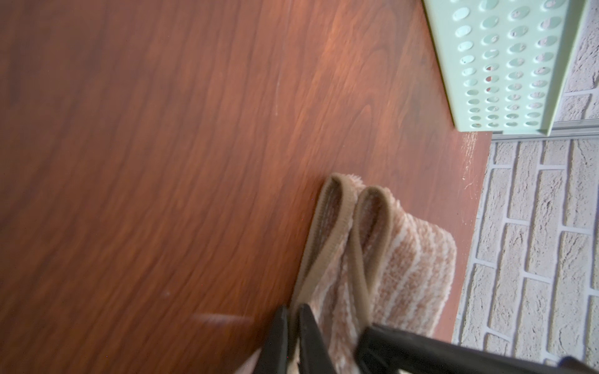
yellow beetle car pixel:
Yellow beetle car not visible
depth of the spot at pixel [458, 46]:
17.8 cm
pixel of the cloth:
[404, 266]
